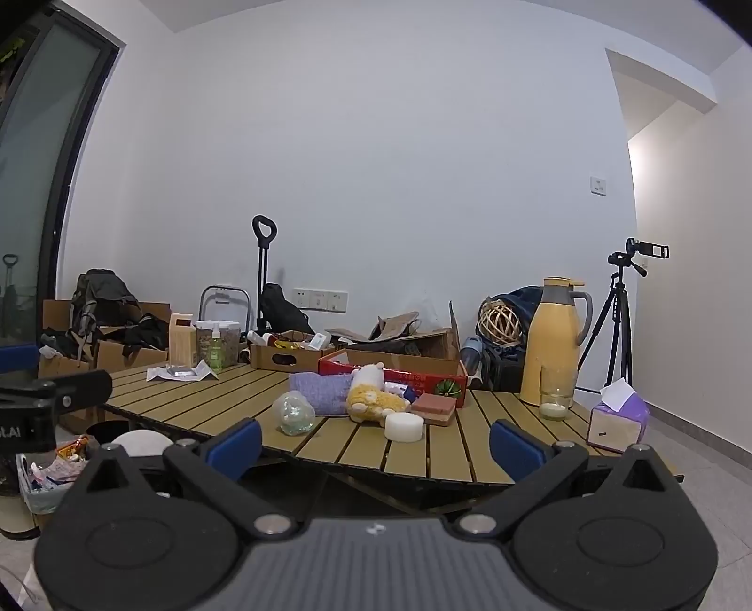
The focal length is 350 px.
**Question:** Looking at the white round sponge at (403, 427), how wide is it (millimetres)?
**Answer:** roughly 58 mm

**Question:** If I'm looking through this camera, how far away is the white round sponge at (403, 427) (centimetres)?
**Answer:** Estimated at 52.1 cm.

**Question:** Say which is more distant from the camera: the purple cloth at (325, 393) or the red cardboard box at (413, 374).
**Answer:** Looks like the red cardboard box.

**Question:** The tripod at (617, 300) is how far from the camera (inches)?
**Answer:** Looks like 43.2 in.

